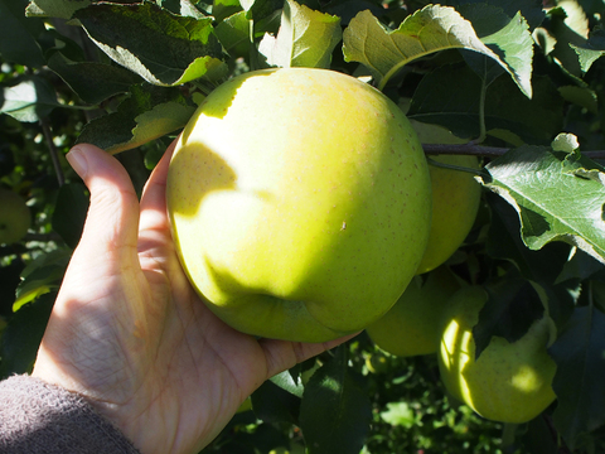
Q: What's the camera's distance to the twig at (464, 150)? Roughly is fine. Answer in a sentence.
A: From the viewpoint of this photo, the twig at (464, 150) is 0.33 meters away.
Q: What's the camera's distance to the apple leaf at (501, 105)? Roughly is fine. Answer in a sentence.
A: From the viewpoint of this photo, the apple leaf at (501, 105) is 0.37 meters away.
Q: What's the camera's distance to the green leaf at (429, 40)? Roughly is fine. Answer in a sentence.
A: From the viewpoint of this photo, the green leaf at (429, 40) is 0.31 meters away.
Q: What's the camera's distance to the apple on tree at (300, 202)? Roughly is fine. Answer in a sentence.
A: From the viewpoint of this photo, the apple on tree at (300, 202) is 0.28 meters away.
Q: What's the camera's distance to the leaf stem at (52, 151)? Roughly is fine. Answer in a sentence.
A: From the viewpoint of this photo, the leaf stem at (52, 151) is 0.47 meters away.
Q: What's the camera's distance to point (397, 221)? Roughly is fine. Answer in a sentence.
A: From the viewpoint of this photo, point (397, 221) is 0.29 meters away.
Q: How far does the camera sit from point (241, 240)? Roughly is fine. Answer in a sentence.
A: The depth of point (241, 240) is 0.28 meters.
